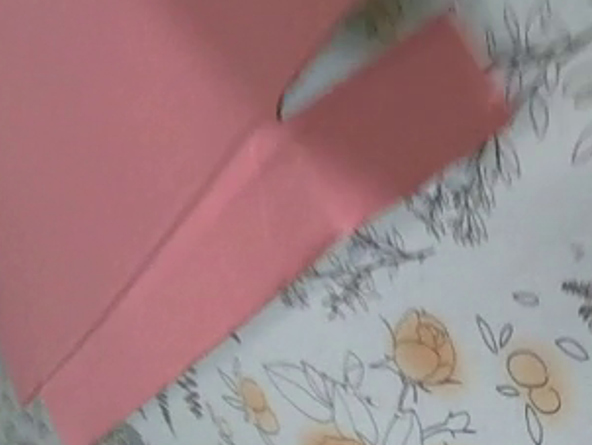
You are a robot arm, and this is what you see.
point x=451, y=6 camera depth (inches) = 5.2
viewer distance to point x=100, y=46 (inches) = 8.4
estimated depth of point x=142, y=8 (inches) = 7.6
point x=163, y=218 distance to camera (inches) = 8.5
closer to camera (point x=271, y=442 vs point x=126, y=361) = point x=271, y=442
point x=146, y=55 depth estimate (inches) = 7.8
